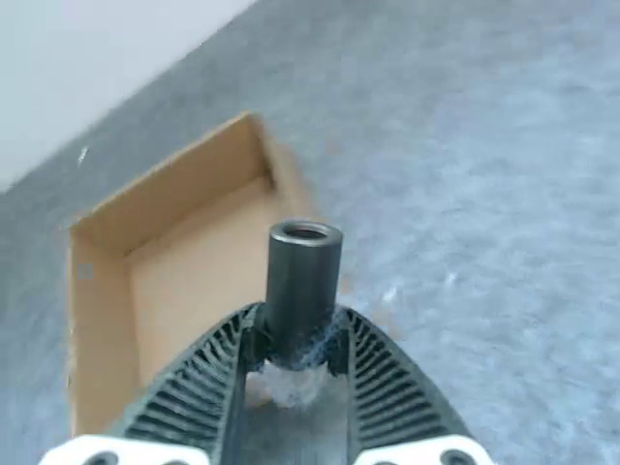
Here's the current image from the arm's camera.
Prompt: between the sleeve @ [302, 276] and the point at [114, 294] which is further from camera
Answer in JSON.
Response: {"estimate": "point at [114, 294]"}

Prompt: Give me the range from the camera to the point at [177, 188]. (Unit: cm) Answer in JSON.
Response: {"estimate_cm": 28.6}

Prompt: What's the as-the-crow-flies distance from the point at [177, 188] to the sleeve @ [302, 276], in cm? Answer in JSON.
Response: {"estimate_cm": 20.6}

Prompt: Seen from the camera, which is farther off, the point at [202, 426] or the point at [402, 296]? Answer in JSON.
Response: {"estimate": "point at [402, 296]"}

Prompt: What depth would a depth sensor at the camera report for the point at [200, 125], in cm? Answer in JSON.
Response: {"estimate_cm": 34.9}

